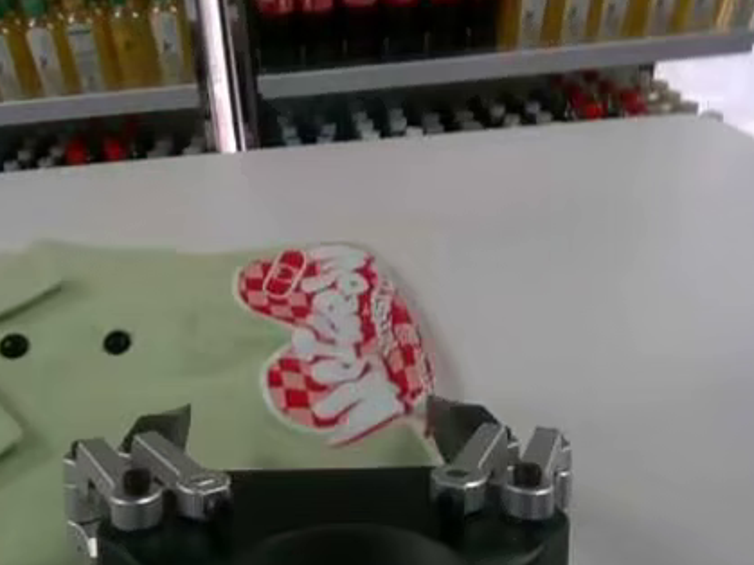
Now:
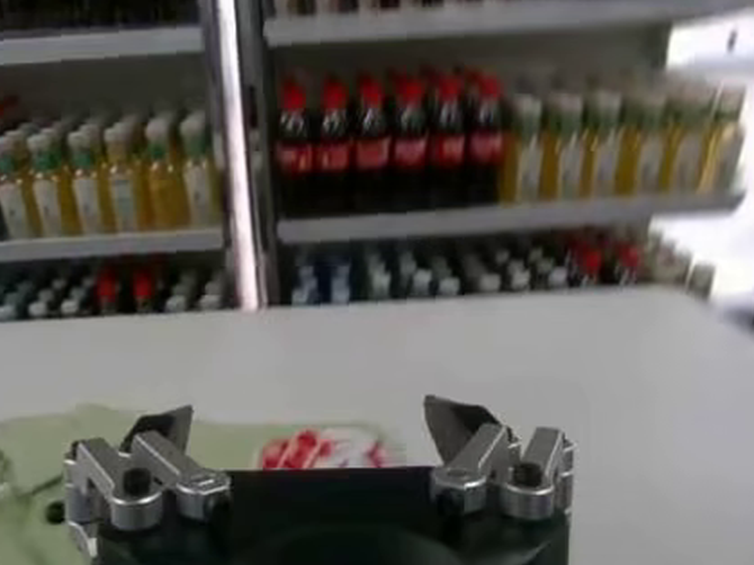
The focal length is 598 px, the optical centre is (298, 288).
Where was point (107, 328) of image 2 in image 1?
[65, 174]
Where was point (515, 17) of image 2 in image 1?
out of view
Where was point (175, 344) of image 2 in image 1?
[142, 186]
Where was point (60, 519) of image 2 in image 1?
[15, 359]
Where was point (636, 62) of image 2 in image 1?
out of view
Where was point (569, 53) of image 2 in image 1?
out of view
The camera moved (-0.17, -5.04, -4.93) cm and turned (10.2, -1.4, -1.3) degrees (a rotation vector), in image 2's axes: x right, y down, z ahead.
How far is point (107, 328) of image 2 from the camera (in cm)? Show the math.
In image 1: (65, 174)
Lens distortion: small
With the camera's turn undone = (65, 174) rotated by (-10.2, 1.4, 1.3) degrees = (87, 277)
Shift in y = 277 − 328 = -51 px
Pixels from centre = 277 − 288 = -11 px
Depth = (focal length × move down − pixels from centre × move ahead) ÷ shift = (598 × (-5.04) − (-11) × (-4.93)) ÷ (-51) = (-3013.92 − 54.23) ÷ (-51) = -3068.15 ÷ (-51) = 60.2 cm
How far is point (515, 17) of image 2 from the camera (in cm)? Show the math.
In image 1: out of view, so can't triangulate
Estimated depth ≈ 87.5 cm
